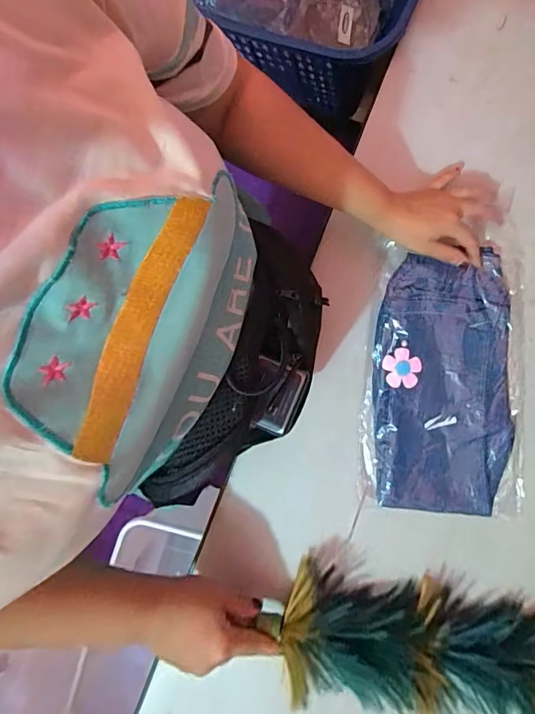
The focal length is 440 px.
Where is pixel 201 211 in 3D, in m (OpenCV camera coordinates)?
(-0.032, -0.079, 0.221)

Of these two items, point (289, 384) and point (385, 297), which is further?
point (385, 297)

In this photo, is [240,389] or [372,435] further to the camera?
[372,435]

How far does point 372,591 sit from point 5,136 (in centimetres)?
55.7

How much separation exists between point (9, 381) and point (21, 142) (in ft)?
0.326

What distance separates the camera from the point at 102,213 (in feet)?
0.654

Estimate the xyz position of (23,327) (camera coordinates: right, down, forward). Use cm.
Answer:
(-9.9, -1.9, 20.6)

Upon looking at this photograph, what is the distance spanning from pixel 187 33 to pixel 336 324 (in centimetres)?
35.6

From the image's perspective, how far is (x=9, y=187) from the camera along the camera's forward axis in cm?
17.8

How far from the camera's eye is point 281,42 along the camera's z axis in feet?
1.624

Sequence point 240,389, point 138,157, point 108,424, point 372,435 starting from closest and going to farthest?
1. point 138,157
2. point 108,424
3. point 240,389
4. point 372,435

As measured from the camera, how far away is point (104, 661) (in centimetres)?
132.0

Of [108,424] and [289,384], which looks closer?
[108,424]

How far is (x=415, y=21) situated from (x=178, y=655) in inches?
29.23

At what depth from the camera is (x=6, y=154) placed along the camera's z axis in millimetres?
174

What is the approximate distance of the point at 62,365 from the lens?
22.3 cm

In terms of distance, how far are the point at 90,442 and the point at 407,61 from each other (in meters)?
0.554

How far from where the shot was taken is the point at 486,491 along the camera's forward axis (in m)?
0.520

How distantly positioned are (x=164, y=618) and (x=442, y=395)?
1.140ft

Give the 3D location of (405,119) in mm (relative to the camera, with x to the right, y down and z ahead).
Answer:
(186, -319, 497)

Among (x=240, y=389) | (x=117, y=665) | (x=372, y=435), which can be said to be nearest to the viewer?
(x=240, y=389)

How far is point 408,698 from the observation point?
516 mm

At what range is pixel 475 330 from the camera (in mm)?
497
